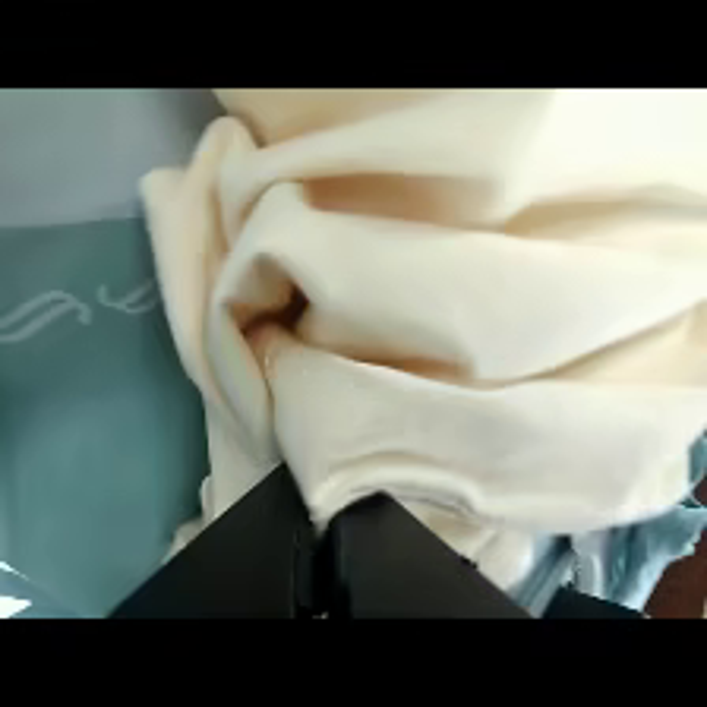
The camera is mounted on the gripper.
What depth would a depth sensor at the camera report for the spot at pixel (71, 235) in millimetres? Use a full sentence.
The z-distance from the camera to the spot at pixel (71, 235) is 166 millimeters.
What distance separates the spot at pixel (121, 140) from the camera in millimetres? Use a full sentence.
The spot at pixel (121, 140) is at a depth of 172 millimeters.
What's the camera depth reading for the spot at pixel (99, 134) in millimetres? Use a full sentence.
Measured from the camera, the spot at pixel (99, 134) is 167 millimeters away.
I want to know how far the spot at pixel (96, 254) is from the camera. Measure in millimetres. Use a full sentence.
The camera's distance to the spot at pixel (96, 254) comes out to 171 millimeters.
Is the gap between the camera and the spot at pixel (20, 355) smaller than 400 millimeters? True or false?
true
